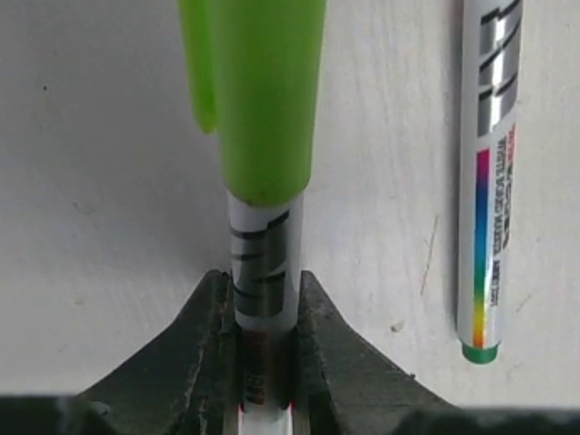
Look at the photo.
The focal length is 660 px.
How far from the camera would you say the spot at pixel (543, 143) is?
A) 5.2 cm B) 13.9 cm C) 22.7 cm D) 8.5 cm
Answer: B
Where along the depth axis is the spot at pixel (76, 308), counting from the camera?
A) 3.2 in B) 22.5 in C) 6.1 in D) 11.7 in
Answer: C
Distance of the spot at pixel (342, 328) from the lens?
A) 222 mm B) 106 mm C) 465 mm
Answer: B
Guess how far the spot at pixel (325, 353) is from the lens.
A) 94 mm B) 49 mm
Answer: A
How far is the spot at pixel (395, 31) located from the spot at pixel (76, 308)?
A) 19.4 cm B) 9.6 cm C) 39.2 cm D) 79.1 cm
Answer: B
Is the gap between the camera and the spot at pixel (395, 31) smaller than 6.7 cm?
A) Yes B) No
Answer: B
